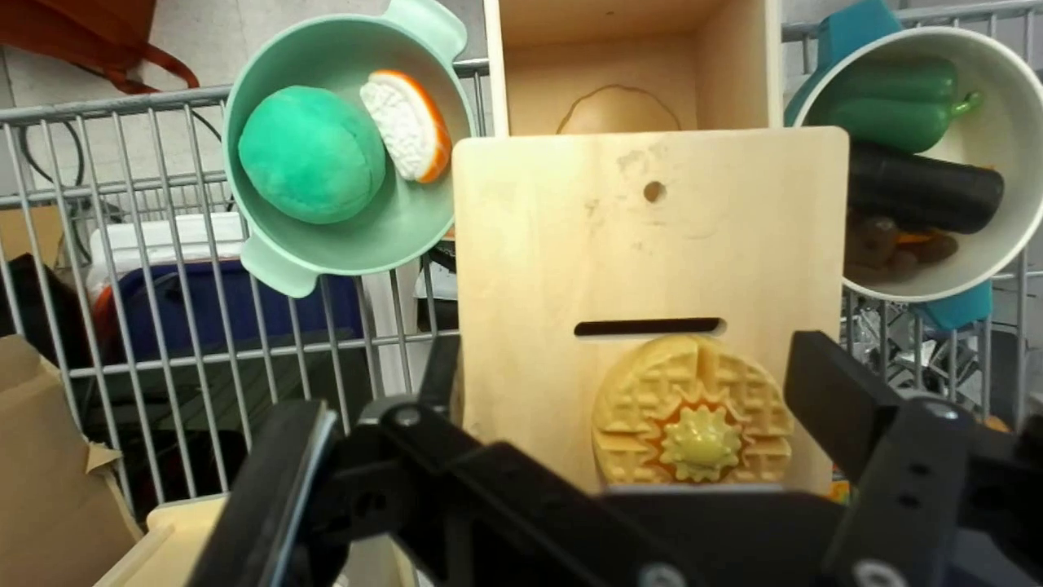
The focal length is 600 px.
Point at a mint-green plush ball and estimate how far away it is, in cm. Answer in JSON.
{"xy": [314, 155], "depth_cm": 26.1}
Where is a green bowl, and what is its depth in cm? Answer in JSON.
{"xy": [399, 220], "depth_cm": 31.2}
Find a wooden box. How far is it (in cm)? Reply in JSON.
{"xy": [538, 245], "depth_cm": 22.7}
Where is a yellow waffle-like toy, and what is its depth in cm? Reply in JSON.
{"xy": [635, 408], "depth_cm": 21.7}
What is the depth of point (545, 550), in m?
0.076
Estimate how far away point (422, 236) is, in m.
0.296
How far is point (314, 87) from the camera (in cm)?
29.9
